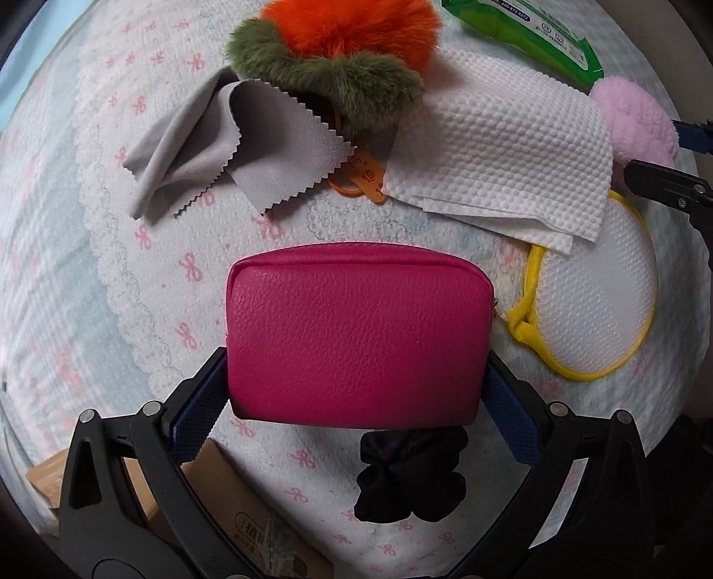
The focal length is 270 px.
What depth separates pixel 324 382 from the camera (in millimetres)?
89

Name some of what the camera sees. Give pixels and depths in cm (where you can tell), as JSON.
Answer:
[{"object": "yellow-rimmed mesh disc", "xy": [597, 307]}, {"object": "pink pouch", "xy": [357, 330], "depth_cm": 8.8}, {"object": "black scrunchie", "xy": [410, 481]}, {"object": "cardboard box", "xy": [241, 517]}, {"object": "grey cloth", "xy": [232, 147]}]

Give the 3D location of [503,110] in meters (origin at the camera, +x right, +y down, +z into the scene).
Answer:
(0.072, -0.080, 0.105)

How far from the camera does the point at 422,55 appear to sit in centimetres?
10.8

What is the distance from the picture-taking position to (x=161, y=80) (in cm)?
15.1

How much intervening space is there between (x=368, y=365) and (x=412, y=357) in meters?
0.015

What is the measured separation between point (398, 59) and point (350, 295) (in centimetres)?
11.3

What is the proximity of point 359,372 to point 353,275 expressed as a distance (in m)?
0.033

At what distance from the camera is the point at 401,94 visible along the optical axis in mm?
104

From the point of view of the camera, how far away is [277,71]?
0.351ft

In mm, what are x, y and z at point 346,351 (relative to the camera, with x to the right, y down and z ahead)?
(-3, 26, 89)

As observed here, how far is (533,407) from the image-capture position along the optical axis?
0.066 m

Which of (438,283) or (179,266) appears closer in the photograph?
(438,283)

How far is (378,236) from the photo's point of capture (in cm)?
14.7

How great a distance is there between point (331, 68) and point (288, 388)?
0.138 m

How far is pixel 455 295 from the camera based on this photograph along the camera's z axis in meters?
0.086

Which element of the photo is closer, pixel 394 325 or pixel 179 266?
pixel 394 325
